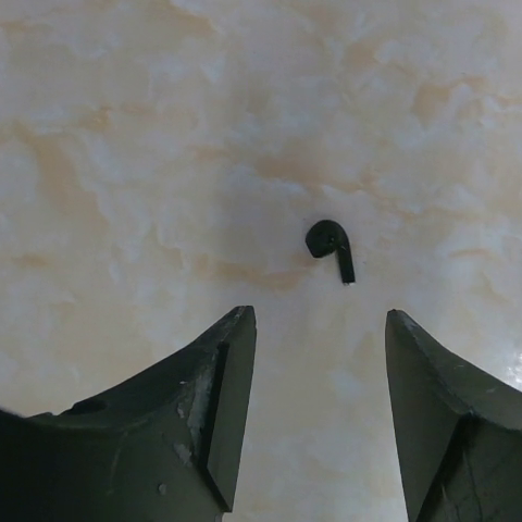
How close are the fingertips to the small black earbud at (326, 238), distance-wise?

About 0.071 m.

